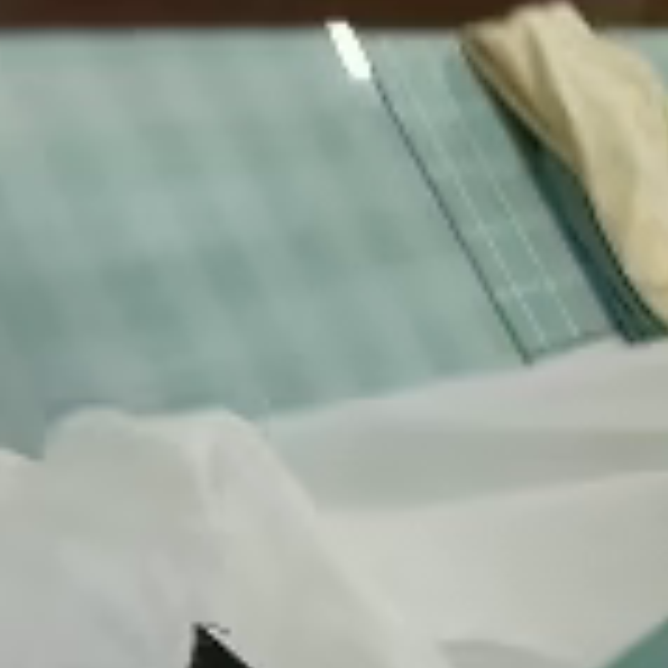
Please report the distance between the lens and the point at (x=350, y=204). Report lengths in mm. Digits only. 881
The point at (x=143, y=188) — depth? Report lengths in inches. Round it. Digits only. 29
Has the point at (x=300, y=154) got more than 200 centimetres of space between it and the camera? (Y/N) N
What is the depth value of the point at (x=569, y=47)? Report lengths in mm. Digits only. 1133
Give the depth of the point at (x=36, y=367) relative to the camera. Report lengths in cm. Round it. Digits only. 63
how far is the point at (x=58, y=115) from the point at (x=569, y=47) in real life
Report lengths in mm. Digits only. 535
